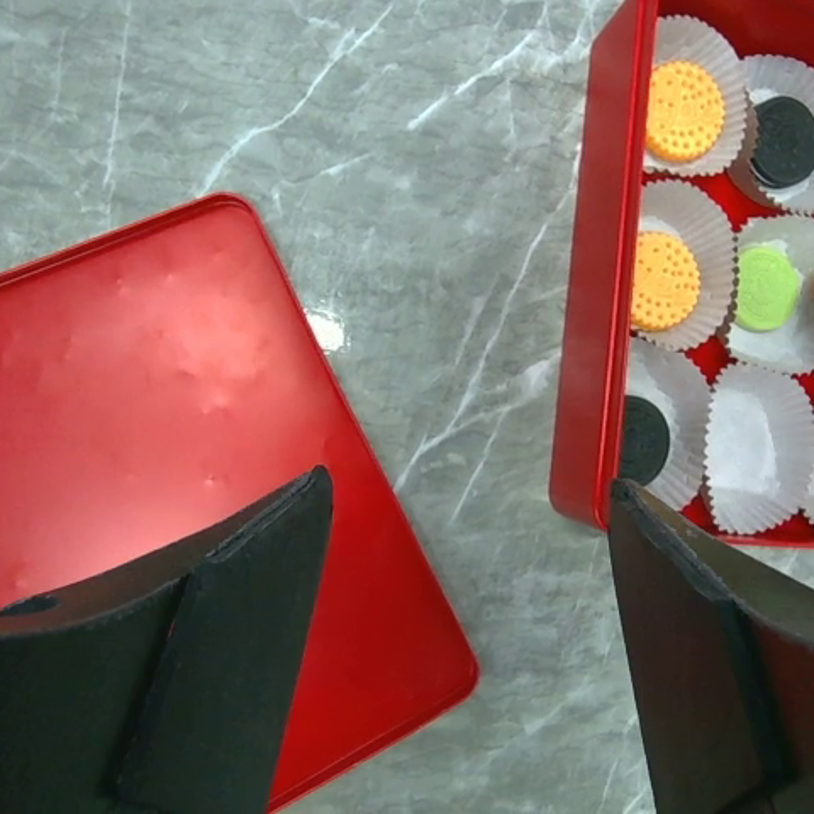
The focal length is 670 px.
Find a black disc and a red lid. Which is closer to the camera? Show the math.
Black disc: at (789, 136), depth ≈ 34.3 cm
Red lid: at (148, 385), depth ≈ 27.6 cm
Compare the depths: 27.6 < 34.3
Closer: red lid
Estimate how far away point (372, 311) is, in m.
0.302
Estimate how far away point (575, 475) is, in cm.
29.4
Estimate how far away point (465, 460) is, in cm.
31.4
